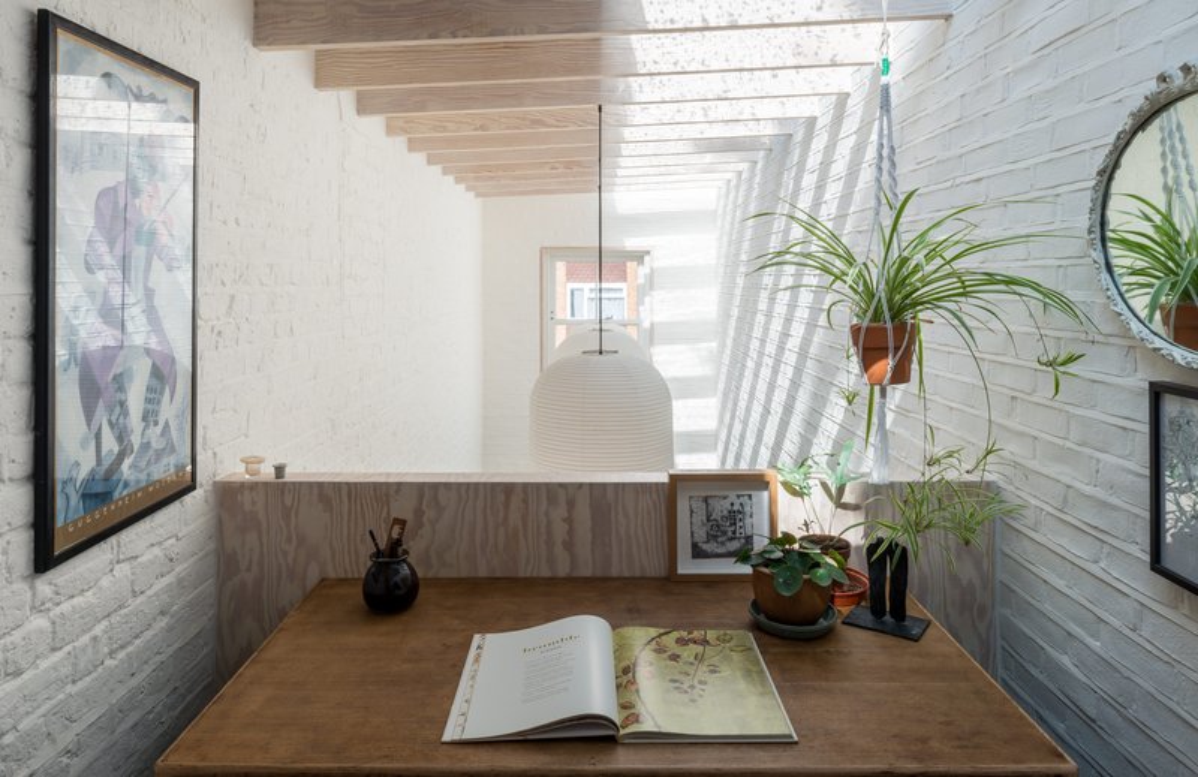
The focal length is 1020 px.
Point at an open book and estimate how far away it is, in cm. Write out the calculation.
Position in the image: (616, 684)
Opposite edges: (460, 684), (774, 690)
Apparent span = √((774 - 460)² + (690 - 684)²) = 314 px
Real span ≈ 43.1 cm
Distance from the camera = focal length · real span / apparent span = 1020 · 43.1 / 314 = 140.0 cm
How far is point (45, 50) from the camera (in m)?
1.36
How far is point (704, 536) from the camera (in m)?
1.76
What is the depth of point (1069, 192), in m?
1.54
